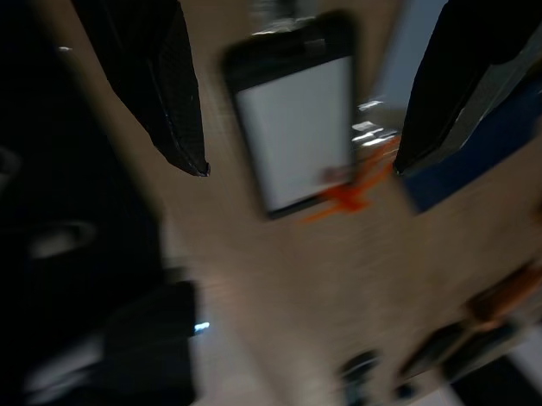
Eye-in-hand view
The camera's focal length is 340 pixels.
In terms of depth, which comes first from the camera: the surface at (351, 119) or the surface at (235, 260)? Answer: surface at (351, 119)
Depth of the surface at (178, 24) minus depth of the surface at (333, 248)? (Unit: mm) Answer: -227
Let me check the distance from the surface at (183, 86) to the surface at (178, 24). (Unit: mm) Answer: 14
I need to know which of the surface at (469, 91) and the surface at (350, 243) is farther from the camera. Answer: surface at (350, 243)
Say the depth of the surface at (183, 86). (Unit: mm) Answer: 81
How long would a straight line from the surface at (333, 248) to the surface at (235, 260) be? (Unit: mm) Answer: 90
